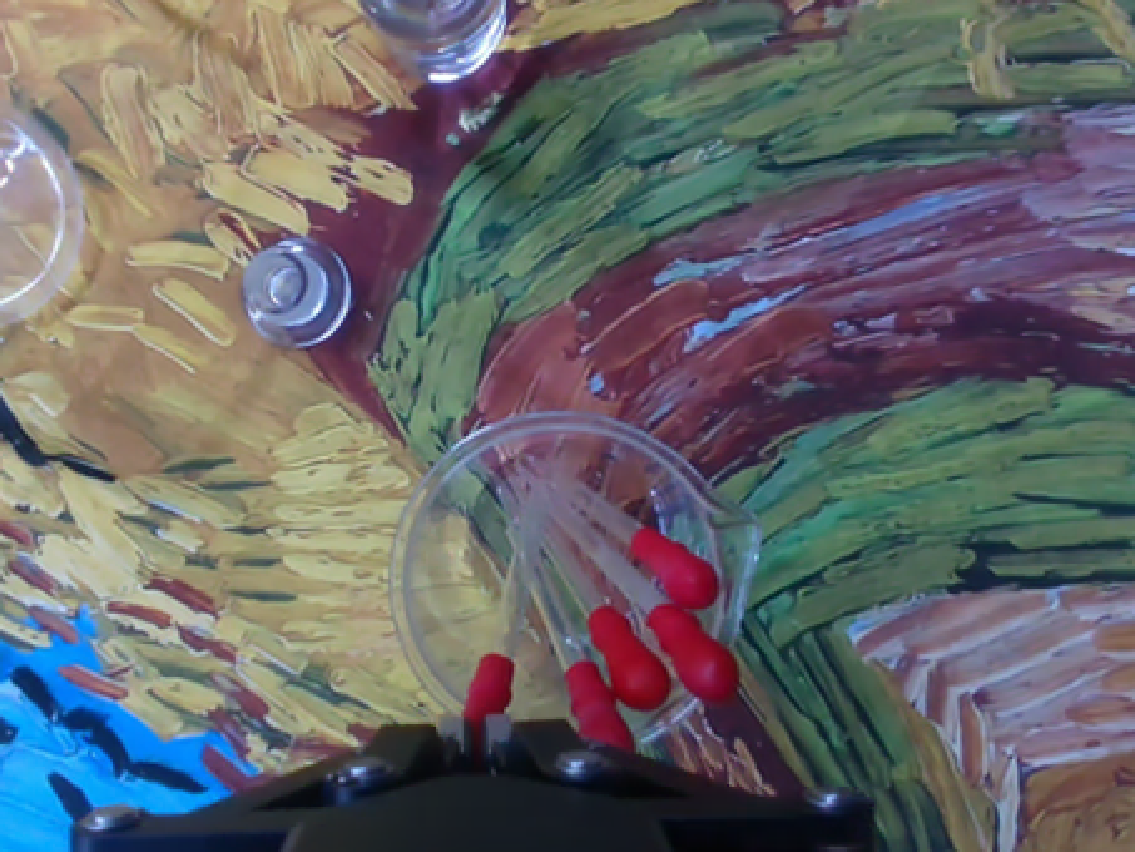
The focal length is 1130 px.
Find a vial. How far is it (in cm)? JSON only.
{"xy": [294, 281], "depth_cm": 38.7}
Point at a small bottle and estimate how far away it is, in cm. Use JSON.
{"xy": [454, 48], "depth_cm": 35.6}
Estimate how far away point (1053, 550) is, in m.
0.371
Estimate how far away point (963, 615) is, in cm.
37.3
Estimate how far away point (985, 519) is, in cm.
37.3
